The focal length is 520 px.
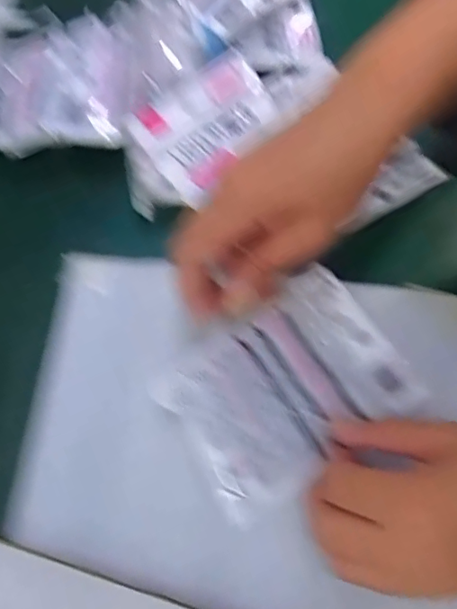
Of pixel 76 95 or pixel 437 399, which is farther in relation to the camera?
pixel 76 95

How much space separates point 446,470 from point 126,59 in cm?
33.9

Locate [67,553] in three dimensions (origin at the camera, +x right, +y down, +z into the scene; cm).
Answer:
(-8.3, 12.8, 25.6)

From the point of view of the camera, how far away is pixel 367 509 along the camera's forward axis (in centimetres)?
24.0

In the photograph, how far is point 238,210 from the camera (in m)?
0.264

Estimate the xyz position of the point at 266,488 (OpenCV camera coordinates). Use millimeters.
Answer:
(21, 101, 278)

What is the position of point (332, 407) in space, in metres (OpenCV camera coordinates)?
(0.060, 0.060, 0.298)

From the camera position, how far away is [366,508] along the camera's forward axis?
0.240 metres

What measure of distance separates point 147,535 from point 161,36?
348 mm

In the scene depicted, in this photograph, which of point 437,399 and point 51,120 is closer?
point 437,399

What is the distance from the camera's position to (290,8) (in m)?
0.419

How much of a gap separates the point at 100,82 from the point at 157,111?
0.175 ft

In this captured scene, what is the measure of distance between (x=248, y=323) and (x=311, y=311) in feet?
0.142

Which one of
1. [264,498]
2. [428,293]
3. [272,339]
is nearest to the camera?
[264,498]

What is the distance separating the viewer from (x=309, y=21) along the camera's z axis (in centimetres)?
42.5

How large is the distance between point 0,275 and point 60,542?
19.6 centimetres

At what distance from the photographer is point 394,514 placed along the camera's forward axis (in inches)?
9.16

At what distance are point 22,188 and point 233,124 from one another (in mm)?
167

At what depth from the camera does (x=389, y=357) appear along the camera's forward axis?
31.4 cm

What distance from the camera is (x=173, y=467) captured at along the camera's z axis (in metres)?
0.284

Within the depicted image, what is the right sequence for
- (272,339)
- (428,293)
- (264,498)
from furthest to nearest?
(428,293) > (272,339) > (264,498)

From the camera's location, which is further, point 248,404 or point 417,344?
point 417,344

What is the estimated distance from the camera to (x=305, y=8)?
1.388 feet
